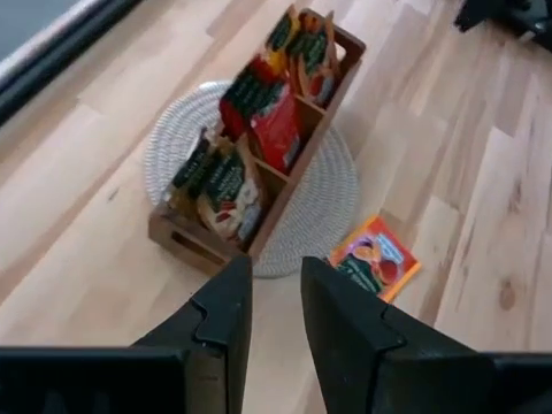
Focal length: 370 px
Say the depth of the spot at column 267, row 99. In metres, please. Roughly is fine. Roughly 0.29 m
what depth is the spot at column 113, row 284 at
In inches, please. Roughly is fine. Roughly 11 in
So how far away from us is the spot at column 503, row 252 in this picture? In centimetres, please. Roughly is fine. Roughly 40 cm
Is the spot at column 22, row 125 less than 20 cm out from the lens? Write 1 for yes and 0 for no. 0
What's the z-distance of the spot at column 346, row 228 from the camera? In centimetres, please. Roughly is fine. Roughly 35 cm
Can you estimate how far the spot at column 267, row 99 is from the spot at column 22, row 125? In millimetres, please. Roughly 204 mm
